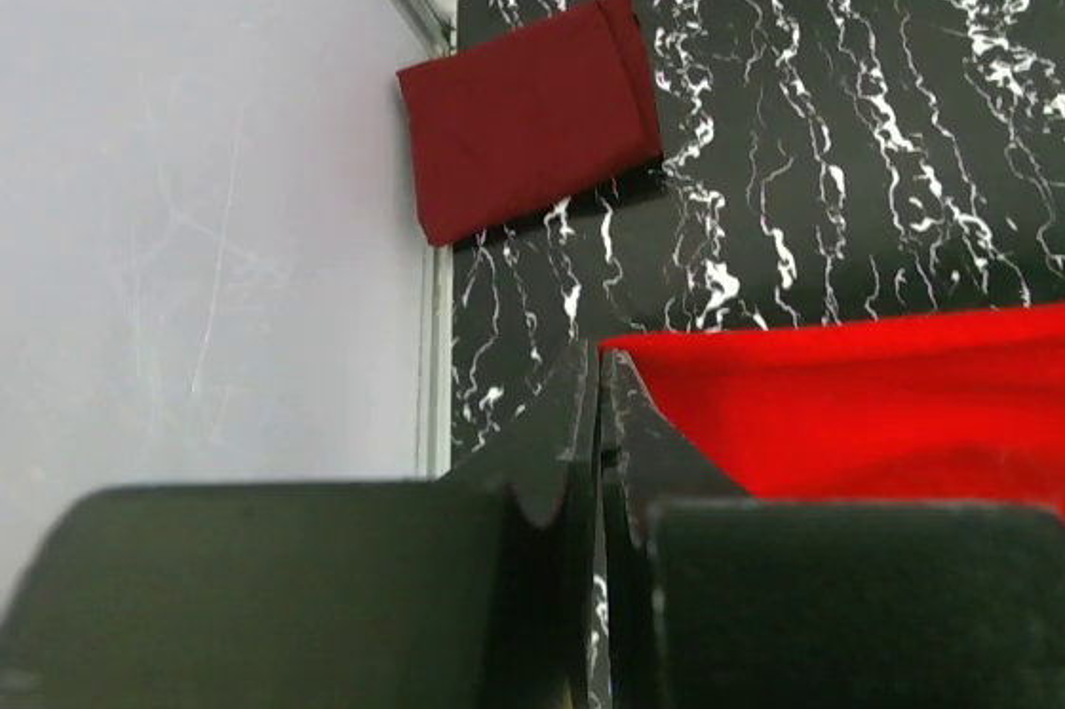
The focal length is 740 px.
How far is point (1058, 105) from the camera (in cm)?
58.2
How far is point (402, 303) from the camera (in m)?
0.672
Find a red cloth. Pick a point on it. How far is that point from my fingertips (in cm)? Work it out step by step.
Where the fingertips would meet: pixel (601, 358), depth: about 14.9 cm
Red cloth: pixel (525, 120), depth: about 69.0 cm
Forward = object depth - fingertip depth = 69.0 - 14.9 = 54.1 cm
Right of the fingertips: about -7.8 cm
Down from the fingertips: about -15.1 cm
Distance = sqrt(forward^2 + right^2 + down^2) = sqrt(54.1^2 + (-7.8)^2 + (-15.1)^2) = 56.7 cm
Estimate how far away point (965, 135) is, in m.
0.593
